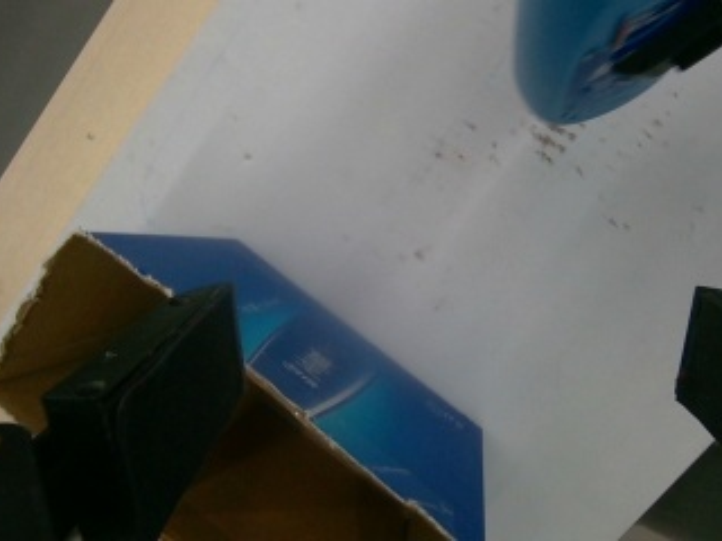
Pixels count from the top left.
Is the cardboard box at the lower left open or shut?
The cardboard box is open.
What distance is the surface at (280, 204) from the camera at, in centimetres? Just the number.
39.2
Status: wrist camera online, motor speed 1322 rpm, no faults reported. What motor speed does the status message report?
1322 rpm
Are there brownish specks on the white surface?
Yes, there are brownish specks scattered on the white surface.
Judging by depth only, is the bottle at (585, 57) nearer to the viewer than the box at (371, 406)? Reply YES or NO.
YES.
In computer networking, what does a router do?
A router forwards data packets between different computer networks.
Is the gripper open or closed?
The gripper is open, with its jaws spread wide apart.
